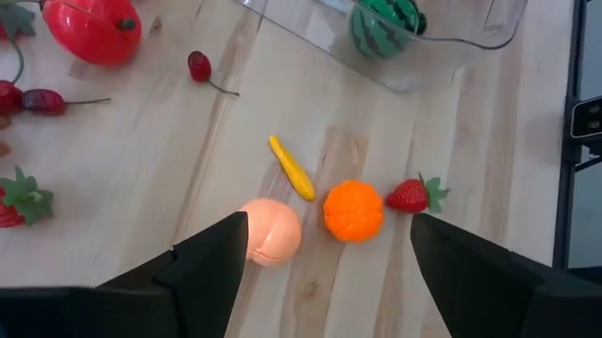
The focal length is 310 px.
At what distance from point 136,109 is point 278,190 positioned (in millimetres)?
137

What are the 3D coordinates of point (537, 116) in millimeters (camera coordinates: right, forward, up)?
(270, 348, 64)

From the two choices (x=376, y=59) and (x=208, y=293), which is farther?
(x=376, y=59)

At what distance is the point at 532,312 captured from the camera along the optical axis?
58 mm

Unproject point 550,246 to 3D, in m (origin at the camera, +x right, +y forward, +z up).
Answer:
(0.266, 0.325, -0.080)

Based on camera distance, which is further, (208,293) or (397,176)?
(397,176)

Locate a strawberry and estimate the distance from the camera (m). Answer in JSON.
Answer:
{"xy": [413, 195], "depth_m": 0.270}

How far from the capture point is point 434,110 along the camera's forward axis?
31.8 centimetres

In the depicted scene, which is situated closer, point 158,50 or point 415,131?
point 158,50

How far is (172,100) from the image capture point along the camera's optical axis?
26.0 centimetres

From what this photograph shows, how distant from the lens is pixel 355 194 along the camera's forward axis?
0.251 meters

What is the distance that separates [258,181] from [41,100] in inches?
6.75

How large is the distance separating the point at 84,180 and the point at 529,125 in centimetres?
44.6

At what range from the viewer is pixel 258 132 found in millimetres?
273

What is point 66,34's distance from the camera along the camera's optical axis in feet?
0.690

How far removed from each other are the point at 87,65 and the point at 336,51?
220mm

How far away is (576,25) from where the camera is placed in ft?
1.257

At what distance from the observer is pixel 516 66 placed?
0.353 metres
